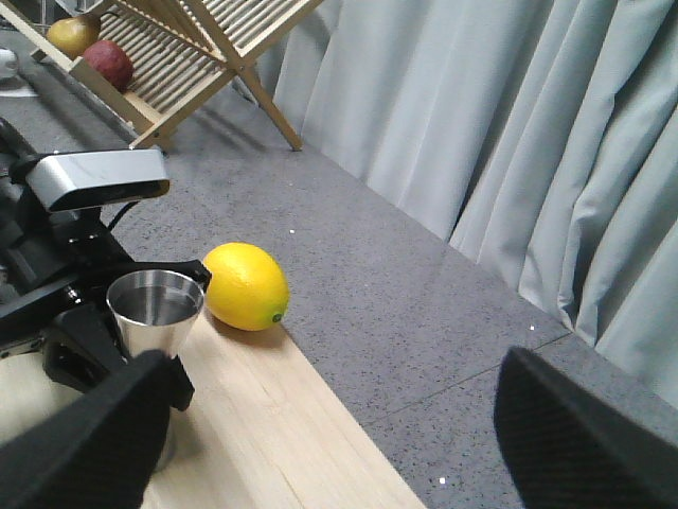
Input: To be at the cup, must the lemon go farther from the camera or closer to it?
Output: Closer.
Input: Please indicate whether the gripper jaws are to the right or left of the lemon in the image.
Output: Right.
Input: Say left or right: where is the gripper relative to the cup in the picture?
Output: Right.
